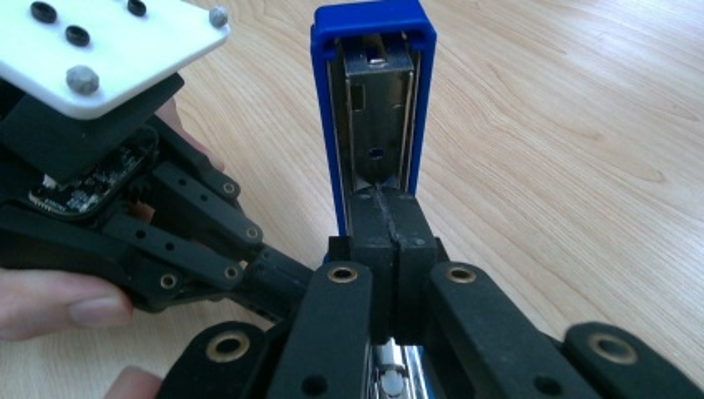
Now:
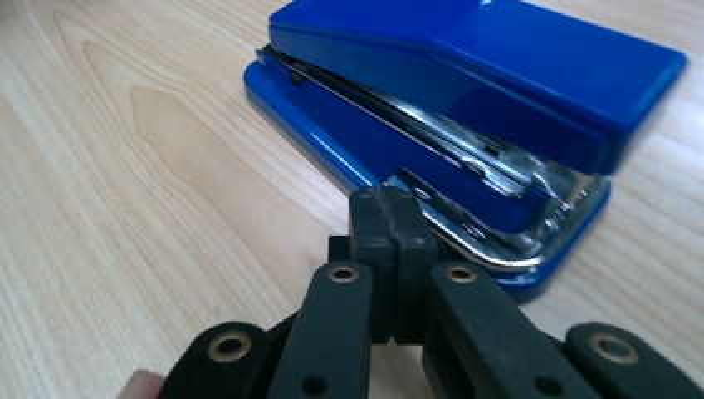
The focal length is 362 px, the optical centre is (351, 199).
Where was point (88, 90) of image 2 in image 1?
hidden
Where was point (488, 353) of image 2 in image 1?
on the gripper
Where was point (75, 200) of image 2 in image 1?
hidden
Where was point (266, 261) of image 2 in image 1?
out of view
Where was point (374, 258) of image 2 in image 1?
on the gripper
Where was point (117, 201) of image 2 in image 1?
hidden
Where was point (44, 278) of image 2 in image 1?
out of view
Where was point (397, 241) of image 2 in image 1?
on the gripper
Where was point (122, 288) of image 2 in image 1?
out of view
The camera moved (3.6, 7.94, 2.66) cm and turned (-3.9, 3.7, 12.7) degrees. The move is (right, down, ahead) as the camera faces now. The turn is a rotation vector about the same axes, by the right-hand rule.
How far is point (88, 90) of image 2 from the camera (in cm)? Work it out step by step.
Same point in image 1: hidden, so can't triangulate
Depth by eye: about 17.4 cm
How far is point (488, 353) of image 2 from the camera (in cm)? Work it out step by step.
Same point in image 1: it moves with the camera, so can't triangulate
Depth by eye: about 5.2 cm
